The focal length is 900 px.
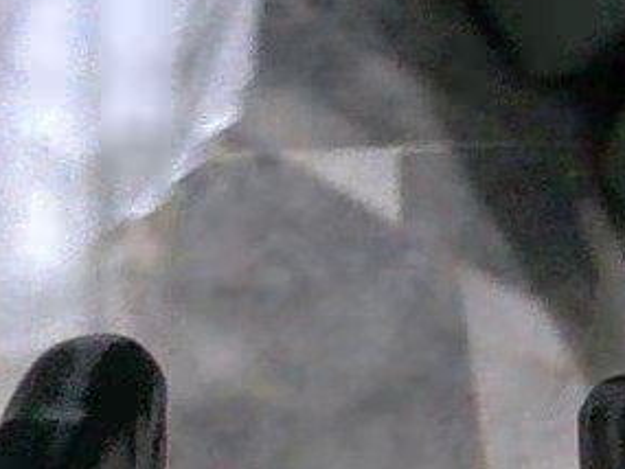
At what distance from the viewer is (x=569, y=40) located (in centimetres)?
99.9

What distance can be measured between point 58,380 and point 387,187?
2.998ft

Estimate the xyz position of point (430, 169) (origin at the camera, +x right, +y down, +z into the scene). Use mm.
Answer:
(133, -70, 1020)

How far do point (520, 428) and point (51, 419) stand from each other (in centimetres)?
85.7

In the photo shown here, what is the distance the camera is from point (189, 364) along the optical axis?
0.81 m

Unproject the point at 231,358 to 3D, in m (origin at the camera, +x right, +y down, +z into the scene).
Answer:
(-0.076, 0.116, 0.826)

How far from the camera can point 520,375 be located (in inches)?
35.96

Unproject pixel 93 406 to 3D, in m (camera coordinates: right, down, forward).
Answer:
(-0.020, 0.015, 0.078)

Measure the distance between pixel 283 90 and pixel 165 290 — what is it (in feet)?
0.95

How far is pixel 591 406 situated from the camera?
10.2 centimetres

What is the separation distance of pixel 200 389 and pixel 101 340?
0.72m

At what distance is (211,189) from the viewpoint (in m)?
0.92

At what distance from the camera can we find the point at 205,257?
0.87m

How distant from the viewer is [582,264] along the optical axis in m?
1.02

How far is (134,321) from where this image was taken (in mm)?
816

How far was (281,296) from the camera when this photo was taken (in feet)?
2.88
